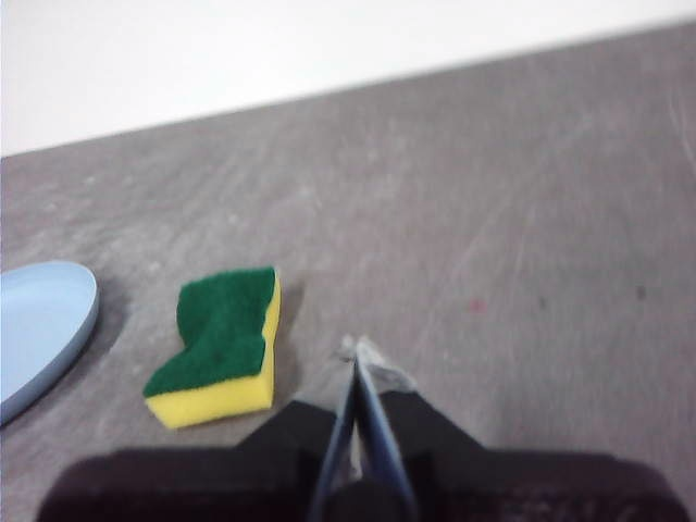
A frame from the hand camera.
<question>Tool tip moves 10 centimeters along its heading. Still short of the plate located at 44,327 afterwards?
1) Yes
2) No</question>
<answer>1)</answer>
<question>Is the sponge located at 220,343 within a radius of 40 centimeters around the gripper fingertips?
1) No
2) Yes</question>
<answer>2)</answer>
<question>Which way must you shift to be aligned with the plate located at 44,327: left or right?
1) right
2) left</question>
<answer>2)</answer>
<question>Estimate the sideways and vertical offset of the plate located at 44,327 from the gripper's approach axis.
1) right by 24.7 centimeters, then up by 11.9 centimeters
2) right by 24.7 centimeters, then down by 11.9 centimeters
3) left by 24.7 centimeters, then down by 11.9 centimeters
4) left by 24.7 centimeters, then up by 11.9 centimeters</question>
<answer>3)</answer>
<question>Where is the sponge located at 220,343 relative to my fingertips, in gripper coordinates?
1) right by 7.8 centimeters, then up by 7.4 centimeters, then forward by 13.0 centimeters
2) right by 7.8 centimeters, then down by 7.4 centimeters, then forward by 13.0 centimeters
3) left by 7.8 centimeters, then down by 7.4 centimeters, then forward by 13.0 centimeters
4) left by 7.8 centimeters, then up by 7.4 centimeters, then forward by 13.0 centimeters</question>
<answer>3)</answer>
